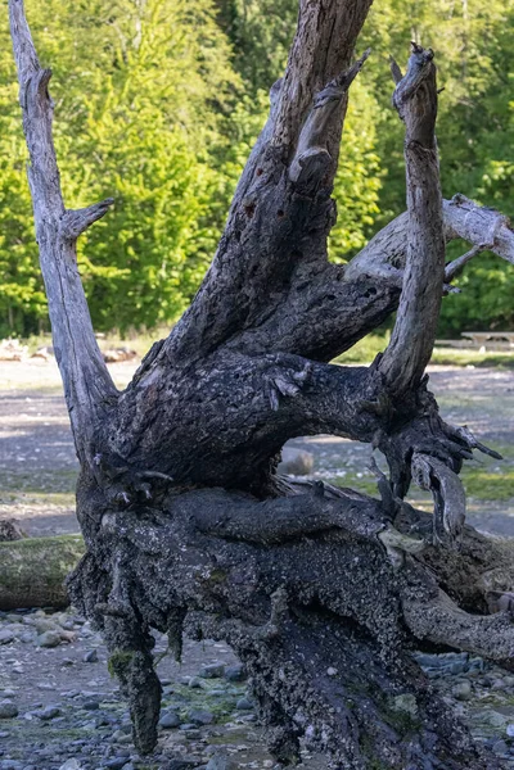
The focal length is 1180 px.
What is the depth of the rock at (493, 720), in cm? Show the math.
Edges: (483, 713), (508, 723)
Actual span: about 13.8 cm
Span in the image = sqrt((508 - 483)^2 + (723 - 713)^2) = 27 px
Depth = focal length * actual span / span in the image = 1180 * 13.8 / 27 = 603.1 cm
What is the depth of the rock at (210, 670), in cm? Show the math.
Edges: (199, 671), (224, 671)
Actual span: about 14.4 cm
Span in the image = 224 - 199 = 25 px
Depth = focal length * actual span / span in the image = 1180 * 14.4 / 25 = 679.7 cm
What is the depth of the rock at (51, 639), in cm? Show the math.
Edges: (37, 639), (61, 639)
Actual span: about 15.2 cm
Span in the image = 61 - 37 = 24 px
Depth = focal length * actual span / span in the image = 1180 * 15.2 / 24 = 747.3 cm
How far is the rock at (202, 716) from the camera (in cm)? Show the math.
Edges: (188, 714), (213, 721)
Actual span: about 13.4 cm
Span in the image = sqrt((213 - 188)^2 + (721 - 714)^2) = 26 px
Depth = focal length * actual span / span in the image = 1180 * 13.4 / 26 = 608.2 cm
